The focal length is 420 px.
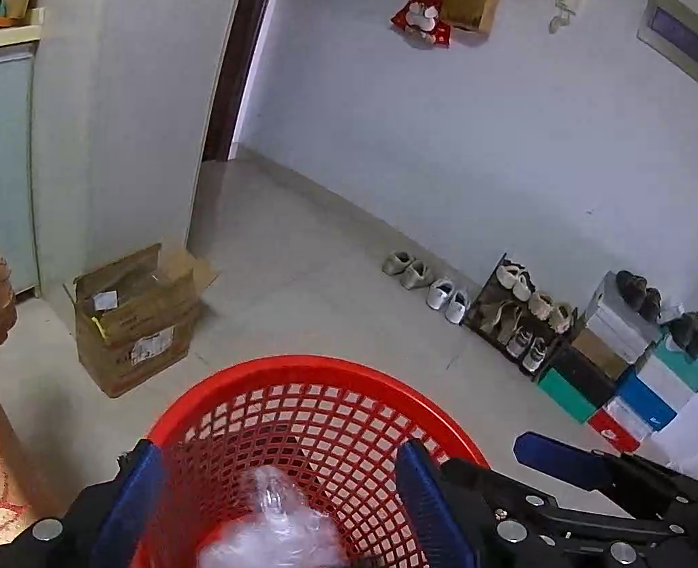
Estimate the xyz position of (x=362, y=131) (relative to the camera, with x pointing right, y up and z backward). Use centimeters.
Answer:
(8.2, 70.7, -187.1)

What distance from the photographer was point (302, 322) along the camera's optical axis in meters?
1.320

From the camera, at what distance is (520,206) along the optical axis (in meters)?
1.622

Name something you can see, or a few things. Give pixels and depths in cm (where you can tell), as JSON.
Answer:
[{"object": "red mesh basket", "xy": [310, 544]}, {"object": "shoe rack", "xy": [521, 312], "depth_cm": 153.2}]

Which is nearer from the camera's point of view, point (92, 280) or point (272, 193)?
point (92, 280)

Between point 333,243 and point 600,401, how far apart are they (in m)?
1.289

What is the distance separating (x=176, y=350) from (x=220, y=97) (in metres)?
1.500

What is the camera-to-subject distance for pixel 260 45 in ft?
6.281

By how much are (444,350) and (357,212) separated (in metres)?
0.837

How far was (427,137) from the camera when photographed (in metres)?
1.729

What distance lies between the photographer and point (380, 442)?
0.888 feet

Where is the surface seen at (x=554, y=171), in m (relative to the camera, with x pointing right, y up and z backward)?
(0.831, 0.465, -1.499)

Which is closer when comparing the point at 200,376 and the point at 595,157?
the point at 200,376

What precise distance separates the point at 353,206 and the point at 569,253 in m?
1.023

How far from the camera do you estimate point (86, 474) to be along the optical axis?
2.229 ft

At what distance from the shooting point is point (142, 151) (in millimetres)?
757

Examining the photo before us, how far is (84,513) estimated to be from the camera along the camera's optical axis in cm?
6.5

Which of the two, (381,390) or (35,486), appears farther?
(381,390)
